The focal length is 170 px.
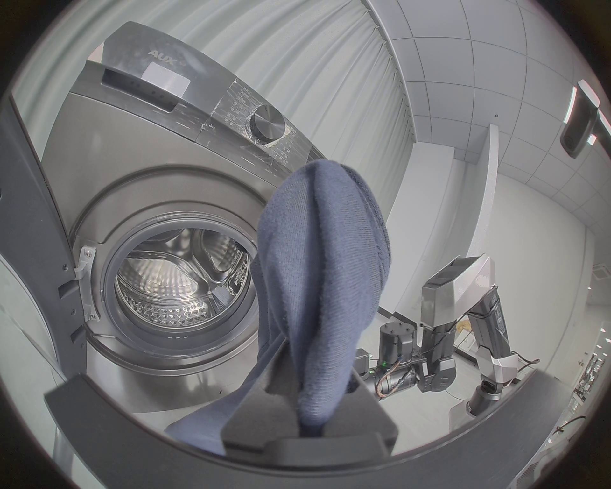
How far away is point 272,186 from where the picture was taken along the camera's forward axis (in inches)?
11.24

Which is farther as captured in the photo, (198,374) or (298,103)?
(298,103)

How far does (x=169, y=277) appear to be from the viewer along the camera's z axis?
1.500 ft

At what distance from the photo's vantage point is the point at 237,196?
259mm

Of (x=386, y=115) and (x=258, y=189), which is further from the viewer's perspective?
(x=386, y=115)

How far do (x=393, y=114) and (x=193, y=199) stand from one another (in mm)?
2318

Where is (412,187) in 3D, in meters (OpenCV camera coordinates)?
(1.684, -0.896, 2.236)

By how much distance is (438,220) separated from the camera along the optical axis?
2018mm

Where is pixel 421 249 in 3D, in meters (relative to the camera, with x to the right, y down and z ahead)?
(1.671, 0.079, 2.084)

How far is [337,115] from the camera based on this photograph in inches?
39.17

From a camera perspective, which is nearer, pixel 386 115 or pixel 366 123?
pixel 366 123

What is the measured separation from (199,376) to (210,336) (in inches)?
5.09

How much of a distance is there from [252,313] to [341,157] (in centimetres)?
123.8

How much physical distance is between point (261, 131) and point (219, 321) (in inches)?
17.68

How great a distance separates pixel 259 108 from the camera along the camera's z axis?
20.2 centimetres

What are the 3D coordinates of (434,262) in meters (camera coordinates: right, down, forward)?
(1.854, 0.267, 1.997)

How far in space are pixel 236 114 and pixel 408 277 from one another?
2585 millimetres

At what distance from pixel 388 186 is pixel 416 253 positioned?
1049 mm

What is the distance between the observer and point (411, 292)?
6.915 ft

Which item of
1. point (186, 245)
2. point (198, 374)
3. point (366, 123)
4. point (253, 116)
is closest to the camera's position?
point (253, 116)

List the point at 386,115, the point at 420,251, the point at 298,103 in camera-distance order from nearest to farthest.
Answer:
the point at 298,103 → the point at 386,115 → the point at 420,251

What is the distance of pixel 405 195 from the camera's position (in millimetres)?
2277

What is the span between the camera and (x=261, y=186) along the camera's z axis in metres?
0.273
